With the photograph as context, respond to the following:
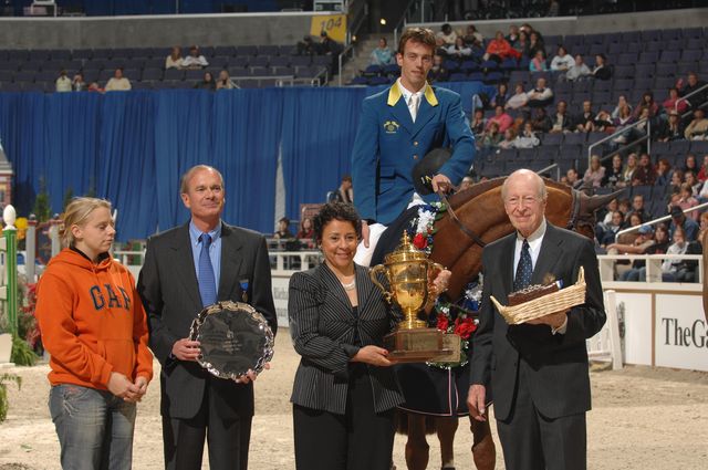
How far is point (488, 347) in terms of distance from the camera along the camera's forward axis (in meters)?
4.60

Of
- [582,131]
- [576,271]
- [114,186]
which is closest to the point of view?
[576,271]

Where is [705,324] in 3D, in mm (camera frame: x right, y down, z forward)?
(3433, 876, 11875)

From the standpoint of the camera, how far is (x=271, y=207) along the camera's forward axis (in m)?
25.2

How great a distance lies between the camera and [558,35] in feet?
80.4

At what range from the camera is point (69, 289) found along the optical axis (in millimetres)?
4719

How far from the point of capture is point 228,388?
16.2ft

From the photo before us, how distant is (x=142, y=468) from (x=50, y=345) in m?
2.81

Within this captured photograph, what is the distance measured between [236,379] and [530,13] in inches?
891

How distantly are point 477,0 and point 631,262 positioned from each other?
582 inches

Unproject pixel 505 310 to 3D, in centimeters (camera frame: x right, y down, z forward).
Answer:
(52, 26, 416)

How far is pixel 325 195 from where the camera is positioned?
2469 cm

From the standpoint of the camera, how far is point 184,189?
4.98 metres

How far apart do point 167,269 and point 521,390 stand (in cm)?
155

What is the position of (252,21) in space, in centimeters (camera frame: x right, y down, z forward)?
(-240, -506, 2878)

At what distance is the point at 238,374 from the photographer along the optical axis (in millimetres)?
4766

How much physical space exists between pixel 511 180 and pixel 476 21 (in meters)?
22.4

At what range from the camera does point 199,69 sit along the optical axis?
1057 inches

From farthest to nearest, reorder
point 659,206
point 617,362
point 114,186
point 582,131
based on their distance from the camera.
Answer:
point 114,186, point 582,131, point 659,206, point 617,362

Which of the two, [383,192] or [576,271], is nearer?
[576,271]

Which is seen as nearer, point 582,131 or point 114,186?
point 582,131

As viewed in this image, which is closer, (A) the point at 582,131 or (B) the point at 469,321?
(B) the point at 469,321

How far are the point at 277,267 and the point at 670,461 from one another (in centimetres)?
1247
